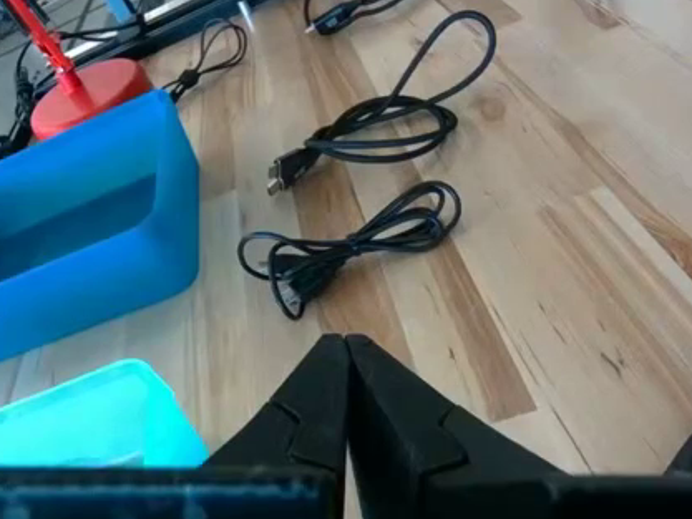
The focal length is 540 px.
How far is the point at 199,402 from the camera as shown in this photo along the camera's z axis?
29.8cm

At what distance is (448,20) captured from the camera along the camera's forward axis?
0.48 meters

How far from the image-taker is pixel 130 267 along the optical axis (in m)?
0.34

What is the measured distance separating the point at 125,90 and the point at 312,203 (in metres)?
0.34

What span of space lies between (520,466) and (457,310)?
0.23 m

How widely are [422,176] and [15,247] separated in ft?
1.24

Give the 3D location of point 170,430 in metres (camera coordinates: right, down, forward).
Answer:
(-0.078, 0.076, 0.229)

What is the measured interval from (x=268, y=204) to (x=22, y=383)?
8.53 inches

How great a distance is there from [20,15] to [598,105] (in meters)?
0.56

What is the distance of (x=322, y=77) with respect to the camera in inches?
20.08

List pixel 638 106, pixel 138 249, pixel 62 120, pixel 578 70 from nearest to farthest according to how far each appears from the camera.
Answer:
pixel 138 249
pixel 638 106
pixel 578 70
pixel 62 120

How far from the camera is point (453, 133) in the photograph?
38.9 centimetres

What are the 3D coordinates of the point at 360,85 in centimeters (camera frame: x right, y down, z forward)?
(1.2, -15.1, 47.5)

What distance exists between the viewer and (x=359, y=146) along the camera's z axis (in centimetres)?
37.4

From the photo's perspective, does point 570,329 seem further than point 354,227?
No

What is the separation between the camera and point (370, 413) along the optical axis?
0.265 feet

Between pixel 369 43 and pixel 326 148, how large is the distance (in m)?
0.20

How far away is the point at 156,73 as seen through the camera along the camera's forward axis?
0.66 meters

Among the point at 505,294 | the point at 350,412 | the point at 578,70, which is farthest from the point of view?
the point at 578,70

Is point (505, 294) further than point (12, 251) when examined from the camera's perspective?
No

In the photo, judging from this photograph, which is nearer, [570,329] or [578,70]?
[570,329]

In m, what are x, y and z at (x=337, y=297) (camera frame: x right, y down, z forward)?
(-0.006, 0.023, 0.320)

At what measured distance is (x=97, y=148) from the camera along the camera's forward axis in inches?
18.31
